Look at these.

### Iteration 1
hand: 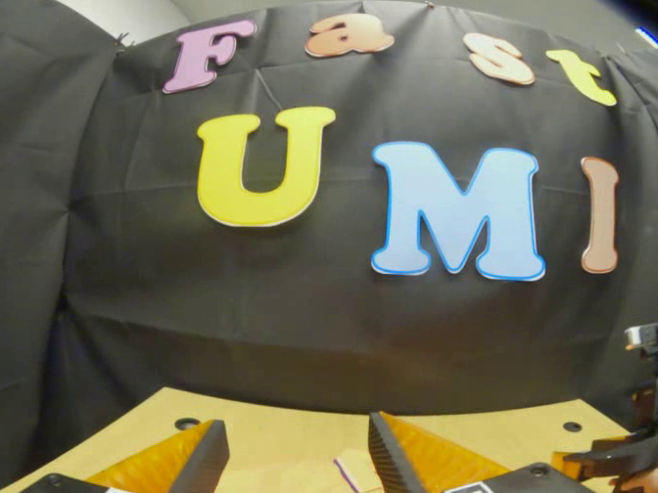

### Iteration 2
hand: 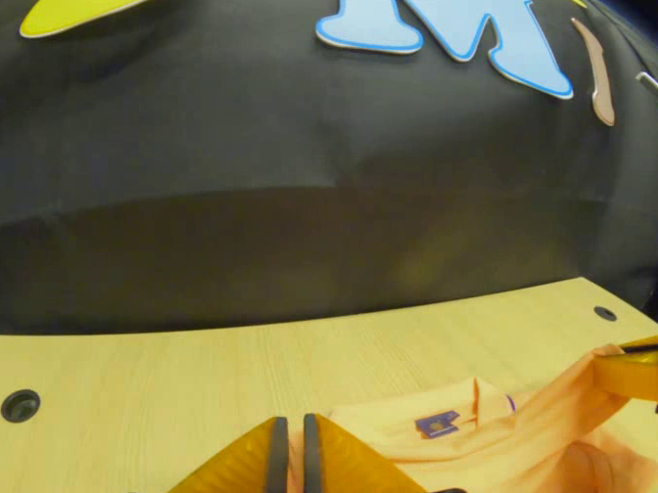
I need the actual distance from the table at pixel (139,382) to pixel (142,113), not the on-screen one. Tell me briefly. Taking depth into account, the table at pixel (139,382) and pixel (142,113) are 321 mm apart.
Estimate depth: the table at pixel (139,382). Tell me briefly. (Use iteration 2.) The distance from the camera to the table at pixel (139,382) is 242 mm.
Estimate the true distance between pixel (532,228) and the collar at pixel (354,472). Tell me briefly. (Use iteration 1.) Between pixel (532,228) and the collar at pixel (354,472), the distance is 680 mm.
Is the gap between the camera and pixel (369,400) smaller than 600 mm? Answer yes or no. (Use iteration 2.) Yes.
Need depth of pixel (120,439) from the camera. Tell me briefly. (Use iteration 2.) The distance between the lens and pixel (120,439) is 168 mm.
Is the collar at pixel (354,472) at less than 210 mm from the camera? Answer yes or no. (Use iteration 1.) No.
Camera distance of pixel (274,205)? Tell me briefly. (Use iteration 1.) The z-distance from the camera to pixel (274,205) is 722 mm.
